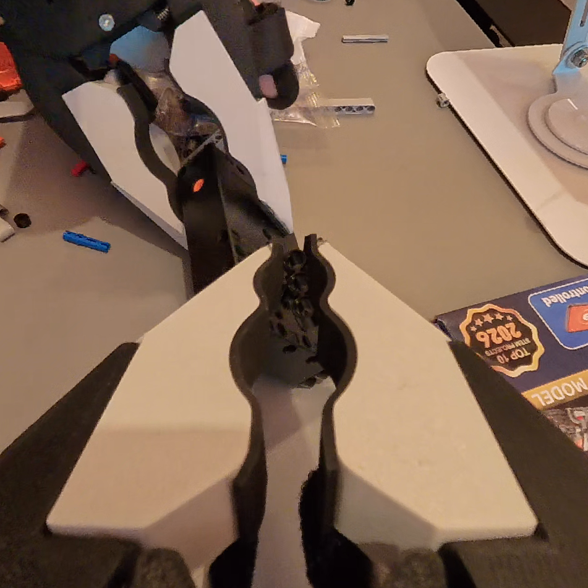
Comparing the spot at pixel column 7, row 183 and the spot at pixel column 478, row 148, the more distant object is the spot at pixel column 478, row 148.
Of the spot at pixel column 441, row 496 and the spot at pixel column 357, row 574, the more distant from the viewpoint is the spot at pixel column 357, row 574.
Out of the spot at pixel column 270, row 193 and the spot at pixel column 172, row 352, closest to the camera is the spot at pixel column 172, row 352.
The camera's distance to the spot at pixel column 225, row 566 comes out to 186 millimeters.
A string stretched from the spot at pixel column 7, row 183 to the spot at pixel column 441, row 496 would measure 293 millimeters.
